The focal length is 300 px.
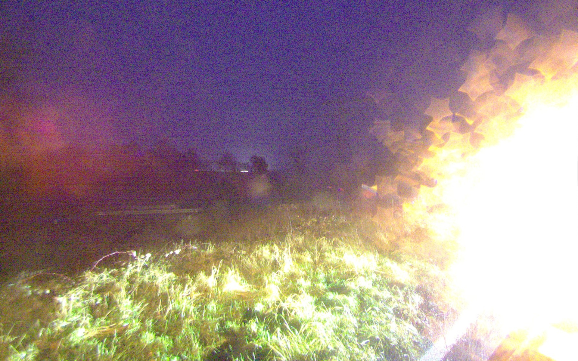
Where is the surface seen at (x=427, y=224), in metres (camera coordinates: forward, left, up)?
(7.92, -3.77, -1.20)

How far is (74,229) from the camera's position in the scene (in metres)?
22.9

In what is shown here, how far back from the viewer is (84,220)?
25579 mm

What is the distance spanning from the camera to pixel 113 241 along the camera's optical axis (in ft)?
81.9

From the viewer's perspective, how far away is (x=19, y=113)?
16988 millimetres

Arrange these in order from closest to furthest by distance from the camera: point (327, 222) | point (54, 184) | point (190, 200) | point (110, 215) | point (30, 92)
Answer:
point (327, 222) → point (30, 92) → point (110, 215) → point (190, 200) → point (54, 184)

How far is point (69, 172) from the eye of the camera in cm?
6998

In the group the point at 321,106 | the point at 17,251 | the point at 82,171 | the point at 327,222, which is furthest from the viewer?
the point at 82,171

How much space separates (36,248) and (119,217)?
8.97 meters

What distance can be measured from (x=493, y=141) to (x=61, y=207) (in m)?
48.0

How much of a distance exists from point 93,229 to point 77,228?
3.94 ft

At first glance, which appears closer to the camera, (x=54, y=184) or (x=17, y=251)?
(x=17, y=251)

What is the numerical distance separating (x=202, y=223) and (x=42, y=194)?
61.3 meters

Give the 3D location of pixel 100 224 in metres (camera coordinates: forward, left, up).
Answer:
(25.75, 15.91, -3.96)

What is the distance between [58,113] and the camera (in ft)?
64.8

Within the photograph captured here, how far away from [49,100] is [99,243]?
10542mm

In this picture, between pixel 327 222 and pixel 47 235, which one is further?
pixel 47 235

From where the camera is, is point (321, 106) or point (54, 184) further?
point (54, 184)

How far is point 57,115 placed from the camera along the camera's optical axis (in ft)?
64.7

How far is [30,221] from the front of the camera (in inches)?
1081

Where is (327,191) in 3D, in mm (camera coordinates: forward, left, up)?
(73348, -10322, -3452)

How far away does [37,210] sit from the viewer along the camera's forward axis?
3559cm

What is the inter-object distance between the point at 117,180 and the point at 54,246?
63.7 meters
